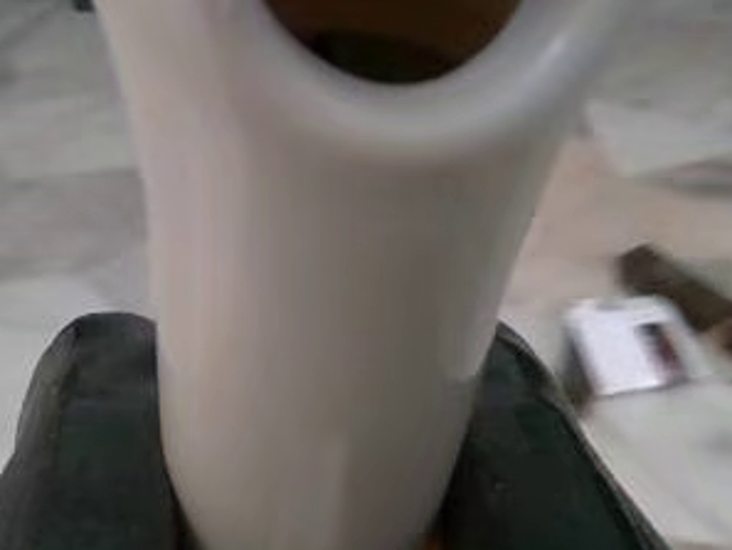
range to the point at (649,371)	1139 mm
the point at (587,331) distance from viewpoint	1174 mm
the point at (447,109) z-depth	74 mm
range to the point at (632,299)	1214 mm
